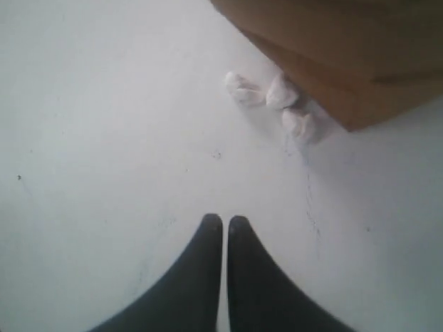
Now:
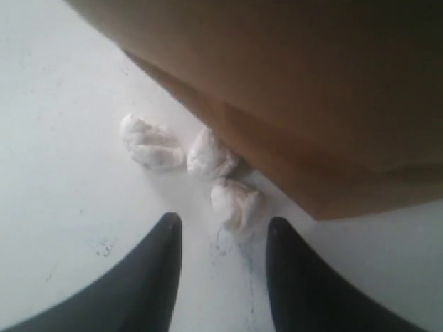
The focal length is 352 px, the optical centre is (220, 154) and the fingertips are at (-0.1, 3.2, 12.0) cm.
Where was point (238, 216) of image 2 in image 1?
[299, 127]
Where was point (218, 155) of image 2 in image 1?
[286, 92]
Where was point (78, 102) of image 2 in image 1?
[199, 66]
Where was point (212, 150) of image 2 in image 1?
[282, 90]
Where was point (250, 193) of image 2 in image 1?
[307, 114]
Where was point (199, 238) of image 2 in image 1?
[274, 146]
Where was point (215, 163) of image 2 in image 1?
[284, 98]
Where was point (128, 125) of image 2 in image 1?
[231, 77]
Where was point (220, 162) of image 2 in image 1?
[287, 97]
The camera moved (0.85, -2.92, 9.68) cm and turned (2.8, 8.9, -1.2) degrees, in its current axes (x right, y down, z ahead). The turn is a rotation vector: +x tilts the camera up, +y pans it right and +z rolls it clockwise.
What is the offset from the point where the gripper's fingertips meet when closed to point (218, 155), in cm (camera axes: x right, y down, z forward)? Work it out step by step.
Match in image 1: (286, 92)
Lens distortion: small
Corrected for the turn = (286, 92) rotated by (-2.8, -8.9, 1.2) degrees = (231, 111)
Disparity in y = 111 - 155 = -44 px
Pixels from centre = 111 - 154 = -43 px
Depth = (focal length * move down - pixels from centre * move ahead) / disparity = (352 * (-2.92) - (-43) * 9.68) / (-44) = (-1027.84 - (-416.24)) / (-44) = -611.6 / (-44) = 13.9 cm
Right of the camera = (x - centre x) * depth / focal length = (218 - 220) * 13.9 / 352 = -0.1 cm
Down from the camera = (y - centre y) * depth / focal length = (155 - 154) * 13.9 / 352 = 0.0 cm
From the fingertips = (right, down, depth) - fingertips = (-0.1, 0.0, 13.9) - (-0.1, 3.2, 12.0) = (0.0, -3.2, 1.9) cm
Between the fingers? no
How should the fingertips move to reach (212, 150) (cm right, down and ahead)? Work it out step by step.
Match in image 1: (282, 90)
Lens distortion: small
Corrected for the turn = (282, 90) rotated by (-2.8, -8.9, 1.2) degrees = (228, 109)
Disparity in y = 109 - 150 = -41 px
Pixels from centre = 109 - 154 = -45 px
Depth = (focal length * move down - pixels from centre * move ahead) / disparity = (352 * (-2.92) - (-45) * 9.68) / (-41) = (-1027.84 - (-435.6)) / (-41) = -592.24 / (-41) = 14.4 cm
Right of the camera = (x - centre x) * depth / focal length = (212 - 220) * 14.4 / 352 = -0.3 cm
Down from the camera = (y - centre y) * depth / focal length = (150 - 154) * 14.4 / 352 = -0.2 cm
From the fingertips = (right, down, depth) - fingertips = (-0.3, -0.2, 14.4) - (-0.1, 3.2, 12.0) = (-0.2, -3.4, 2.4) cm
Between the fingers? no
